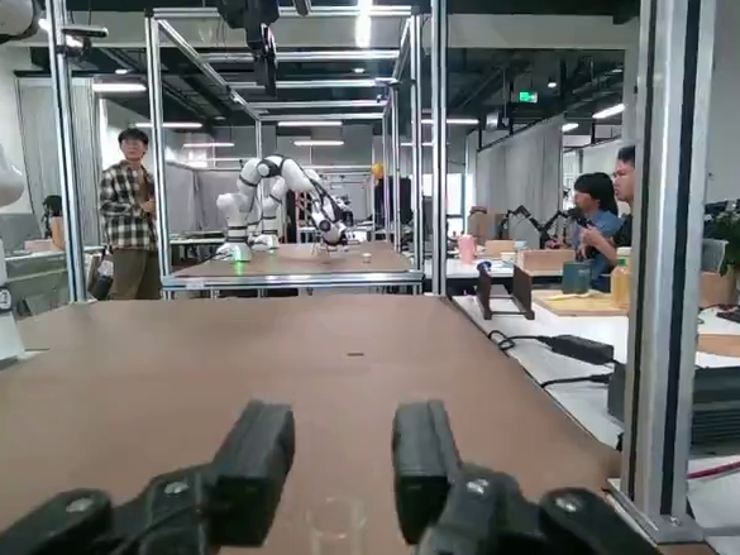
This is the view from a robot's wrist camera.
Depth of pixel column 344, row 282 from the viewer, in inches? Approximately 89.1 in
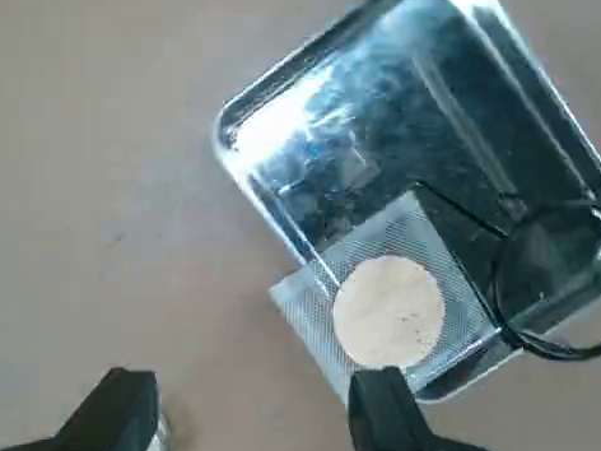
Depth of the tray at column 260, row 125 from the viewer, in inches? Approximately 13.9 in
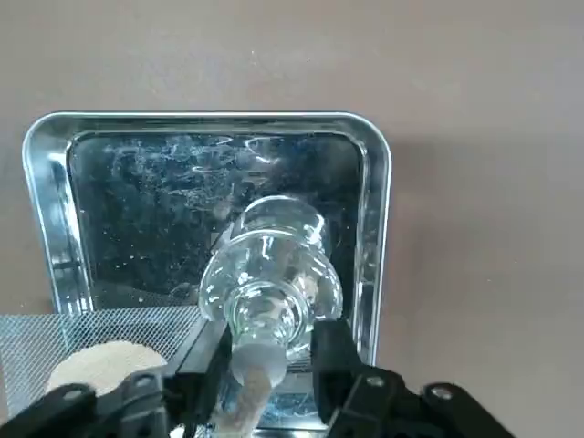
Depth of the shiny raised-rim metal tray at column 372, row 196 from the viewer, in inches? Approximately 8.2 in
